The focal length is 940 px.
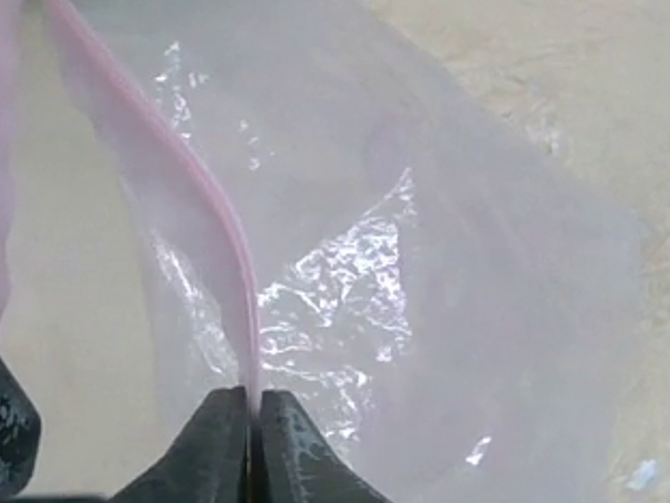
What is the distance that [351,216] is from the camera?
1.347ft

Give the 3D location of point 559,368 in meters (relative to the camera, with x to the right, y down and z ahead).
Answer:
(0.097, 0.050, 0.422)

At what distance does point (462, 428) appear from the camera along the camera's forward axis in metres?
0.41

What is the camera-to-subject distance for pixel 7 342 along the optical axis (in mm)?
387

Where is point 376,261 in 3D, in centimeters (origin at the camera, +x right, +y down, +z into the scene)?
(1.7, 0.3, 40.9)

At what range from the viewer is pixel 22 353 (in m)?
0.39

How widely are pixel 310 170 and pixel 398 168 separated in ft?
0.13

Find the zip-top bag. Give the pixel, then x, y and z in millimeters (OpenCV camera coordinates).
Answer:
(372, 211), at (16, -18, 413)

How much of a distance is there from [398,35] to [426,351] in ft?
0.48

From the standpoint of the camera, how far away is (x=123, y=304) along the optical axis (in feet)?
1.30

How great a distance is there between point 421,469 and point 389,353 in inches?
1.95

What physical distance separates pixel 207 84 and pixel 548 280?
0.580 feet

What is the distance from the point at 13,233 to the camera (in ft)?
1.29

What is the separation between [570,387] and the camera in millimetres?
422

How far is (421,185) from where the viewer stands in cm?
42.0

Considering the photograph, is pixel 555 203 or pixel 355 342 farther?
pixel 555 203
